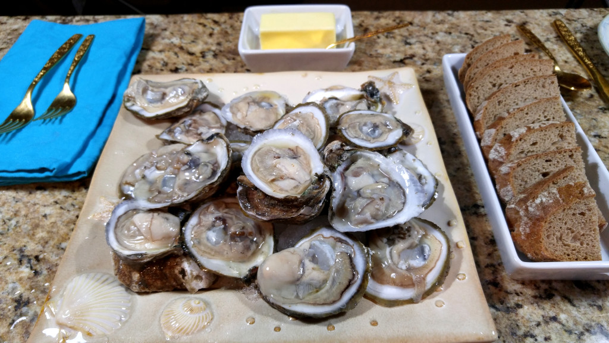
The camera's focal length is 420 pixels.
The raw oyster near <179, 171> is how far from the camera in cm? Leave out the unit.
38.2
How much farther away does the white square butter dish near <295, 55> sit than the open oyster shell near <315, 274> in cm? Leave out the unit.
20.5
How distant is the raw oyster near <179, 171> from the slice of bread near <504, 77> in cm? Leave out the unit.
36.0
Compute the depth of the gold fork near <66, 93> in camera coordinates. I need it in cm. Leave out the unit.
50.5
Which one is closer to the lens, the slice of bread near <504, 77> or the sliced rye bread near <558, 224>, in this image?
sliced rye bread
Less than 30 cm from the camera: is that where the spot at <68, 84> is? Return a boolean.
false
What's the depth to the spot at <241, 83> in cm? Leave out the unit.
49.6
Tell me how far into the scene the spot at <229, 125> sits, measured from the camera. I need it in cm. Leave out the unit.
45.0
